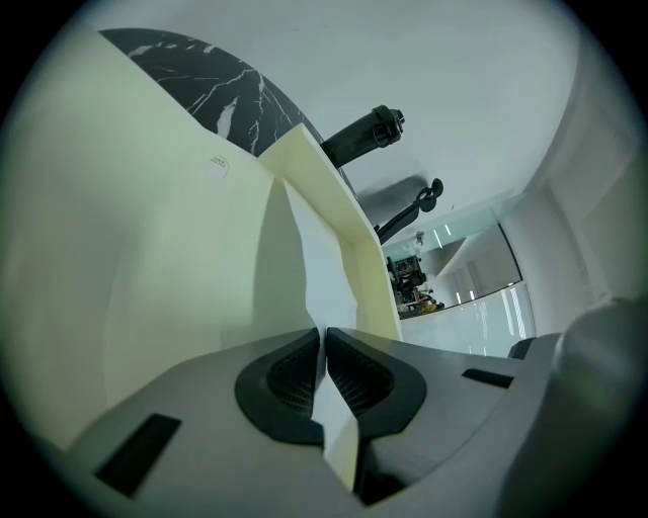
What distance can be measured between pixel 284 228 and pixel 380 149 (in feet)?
2.682

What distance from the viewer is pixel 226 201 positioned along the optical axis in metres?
0.097

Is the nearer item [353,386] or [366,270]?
[353,386]

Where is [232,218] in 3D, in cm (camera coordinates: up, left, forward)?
(2.9, 6.5, 9.8)

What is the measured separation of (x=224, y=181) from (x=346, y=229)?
0.164 metres

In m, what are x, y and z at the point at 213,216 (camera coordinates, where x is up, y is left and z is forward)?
(0.028, 0.073, 0.087)

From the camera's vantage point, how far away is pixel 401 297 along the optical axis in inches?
178.65

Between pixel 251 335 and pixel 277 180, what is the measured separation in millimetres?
147

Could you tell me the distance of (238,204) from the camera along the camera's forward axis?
0.344 ft

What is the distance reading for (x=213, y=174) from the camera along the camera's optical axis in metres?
0.091

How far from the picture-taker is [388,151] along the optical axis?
67.8cm

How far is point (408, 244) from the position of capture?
159.7 cm

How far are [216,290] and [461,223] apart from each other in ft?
7.656

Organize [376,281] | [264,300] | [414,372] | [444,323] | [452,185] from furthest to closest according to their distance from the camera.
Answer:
[444,323] → [452,185] → [376,281] → [264,300] → [414,372]

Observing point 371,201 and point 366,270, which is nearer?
point 366,270

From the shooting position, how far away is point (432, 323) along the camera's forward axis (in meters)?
1.965

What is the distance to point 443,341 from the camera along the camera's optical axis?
70.33 inches
